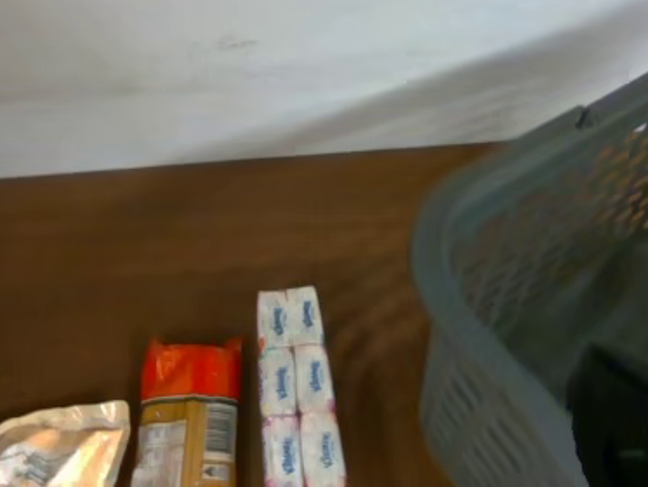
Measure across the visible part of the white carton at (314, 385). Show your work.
Real size ≈ 4.9 cm
Edges: (312, 346), (316, 410)
Size in the image = √((316 - 312)² + (410 - 346)²) = 64 px
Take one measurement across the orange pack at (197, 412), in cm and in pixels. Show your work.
Real size ≈ 7.9 cm
Edges: (141, 410), (235, 415)
Size in the image = √((235 - 141)² + (415 - 410)²) = 94 px
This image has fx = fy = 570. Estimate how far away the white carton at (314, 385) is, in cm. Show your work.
Depth = focal length × real size / size in the image = 570 × 4.9 / 64 = 43.6 cm
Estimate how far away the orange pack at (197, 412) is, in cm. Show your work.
Depth = focal length × real size / size in the image = 570 × 7.9 / 94 = 47.9 cm
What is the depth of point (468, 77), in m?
0.635
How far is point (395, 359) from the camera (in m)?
0.534
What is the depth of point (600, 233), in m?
0.556
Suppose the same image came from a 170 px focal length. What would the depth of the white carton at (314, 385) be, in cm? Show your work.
Depth = focal length × real size / size in the image = 170 × 4.9 / 64 = 13.0 cm
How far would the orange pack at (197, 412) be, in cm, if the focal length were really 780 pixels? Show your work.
Depth = focal length × real size / size in the image = 780 × 7.9 / 94 = 65.6 cm
